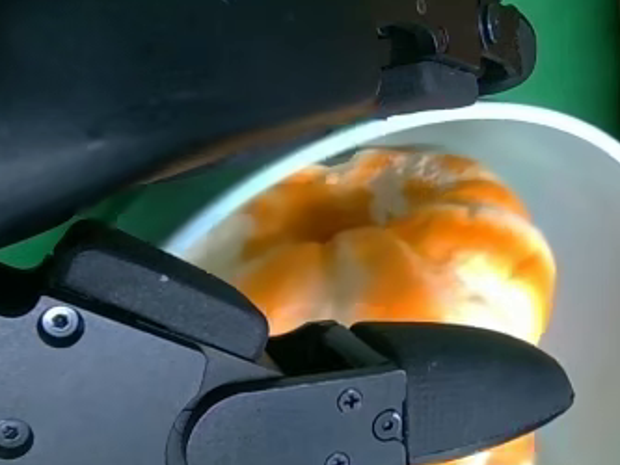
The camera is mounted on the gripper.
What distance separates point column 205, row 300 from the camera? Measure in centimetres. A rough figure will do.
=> About 10 centimetres.
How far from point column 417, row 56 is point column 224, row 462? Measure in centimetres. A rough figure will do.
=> About 8 centimetres.
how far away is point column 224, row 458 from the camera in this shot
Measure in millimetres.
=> About 102 millimetres.
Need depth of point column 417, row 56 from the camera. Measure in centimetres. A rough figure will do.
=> About 14 centimetres.
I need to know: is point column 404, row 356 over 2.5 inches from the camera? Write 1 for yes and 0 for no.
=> 1
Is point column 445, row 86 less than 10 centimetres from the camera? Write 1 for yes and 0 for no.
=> 0
